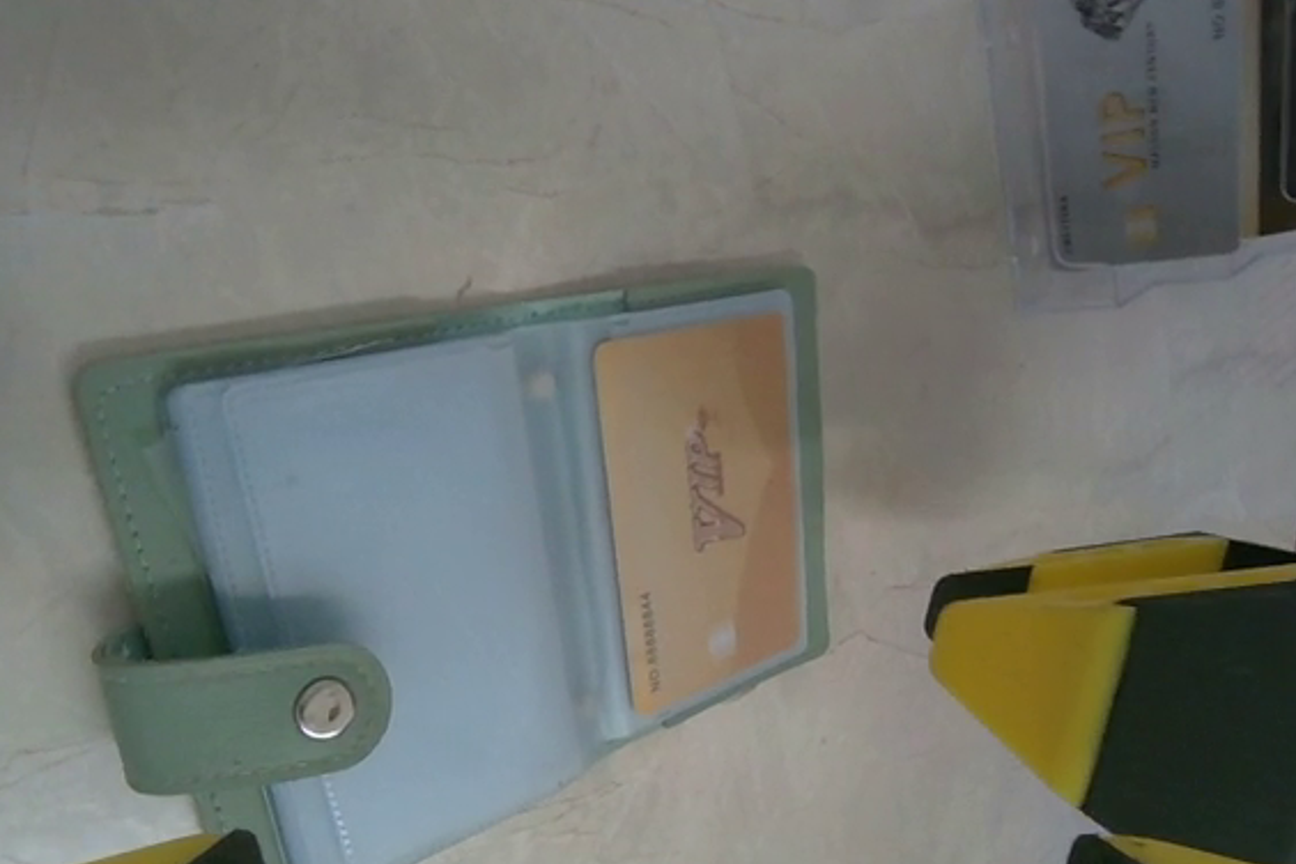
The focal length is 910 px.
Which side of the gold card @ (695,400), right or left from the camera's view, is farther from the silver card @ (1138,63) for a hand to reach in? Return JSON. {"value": "left"}
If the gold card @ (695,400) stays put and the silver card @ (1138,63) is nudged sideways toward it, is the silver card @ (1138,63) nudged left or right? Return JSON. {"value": "left"}
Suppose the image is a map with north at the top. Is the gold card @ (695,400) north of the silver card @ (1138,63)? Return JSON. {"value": "no"}
